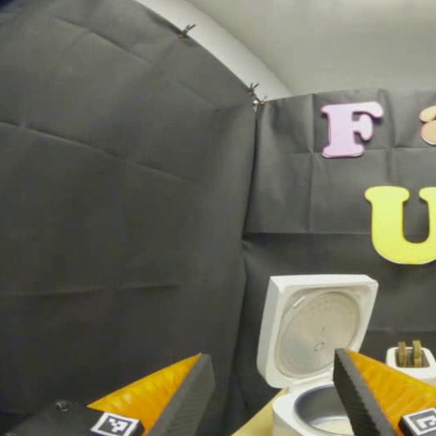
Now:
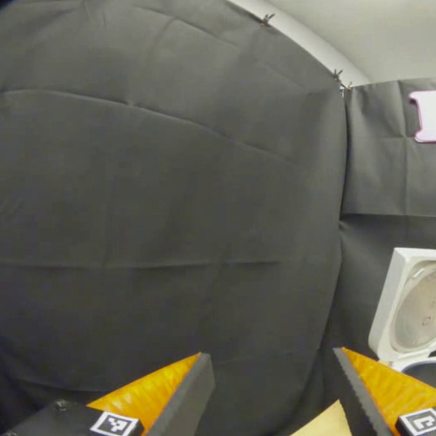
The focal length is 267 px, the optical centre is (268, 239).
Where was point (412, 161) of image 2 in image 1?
[318, 177]
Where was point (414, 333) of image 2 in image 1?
[307, 359]
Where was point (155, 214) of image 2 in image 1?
[43, 241]
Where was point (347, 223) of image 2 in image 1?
[250, 242]
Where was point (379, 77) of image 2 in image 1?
[298, 90]
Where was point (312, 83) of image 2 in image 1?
[222, 98]
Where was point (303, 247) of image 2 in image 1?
[201, 268]
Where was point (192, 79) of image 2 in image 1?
[90, 97]
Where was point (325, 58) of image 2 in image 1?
[242, 71]
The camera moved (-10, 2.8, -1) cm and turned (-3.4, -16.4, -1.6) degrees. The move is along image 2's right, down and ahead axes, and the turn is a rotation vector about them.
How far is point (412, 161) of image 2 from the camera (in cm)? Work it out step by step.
Same point in image 1: (318, 177)
Lens distortion: too large to triangulate
Depth by eye ≈ 100.8 cm
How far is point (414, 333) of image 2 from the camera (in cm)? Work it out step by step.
Same point in image 1: (307, 359)
Lens distortion: too large to triangulate
Depth by eye ≈ 47.2 cm
